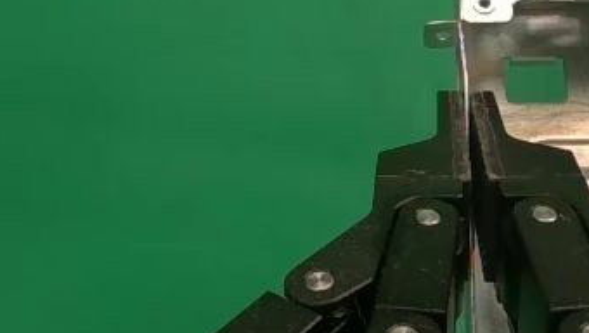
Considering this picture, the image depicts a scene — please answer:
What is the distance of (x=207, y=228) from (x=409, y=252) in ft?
0.674

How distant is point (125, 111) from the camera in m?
0.315

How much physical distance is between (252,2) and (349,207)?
0.314 ft

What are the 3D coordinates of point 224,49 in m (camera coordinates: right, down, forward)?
(-0.028, -0.048, 0.318)

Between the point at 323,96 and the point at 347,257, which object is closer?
the point at 347,257

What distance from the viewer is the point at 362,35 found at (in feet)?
1.037

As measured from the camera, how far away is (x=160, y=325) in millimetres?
300

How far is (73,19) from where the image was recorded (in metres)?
0.324

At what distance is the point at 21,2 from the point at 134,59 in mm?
52

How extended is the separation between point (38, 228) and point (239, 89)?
0.299ft

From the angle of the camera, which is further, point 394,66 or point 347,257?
point 394,66

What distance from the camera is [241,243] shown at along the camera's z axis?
0.998 ft

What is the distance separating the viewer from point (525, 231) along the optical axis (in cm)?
10.7

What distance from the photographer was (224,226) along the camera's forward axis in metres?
0.306

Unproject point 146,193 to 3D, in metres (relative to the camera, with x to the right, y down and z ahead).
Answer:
(-0.056, 0.010, 0.308)

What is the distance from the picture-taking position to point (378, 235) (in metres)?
0.114

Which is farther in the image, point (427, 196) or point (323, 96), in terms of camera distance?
point (323, 96)

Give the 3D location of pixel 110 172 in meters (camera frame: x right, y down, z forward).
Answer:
(-0.070, 0.002, 0.310)

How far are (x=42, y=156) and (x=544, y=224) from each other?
0.244m

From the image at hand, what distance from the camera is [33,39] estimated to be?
323 millimetres

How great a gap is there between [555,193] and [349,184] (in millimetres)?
187
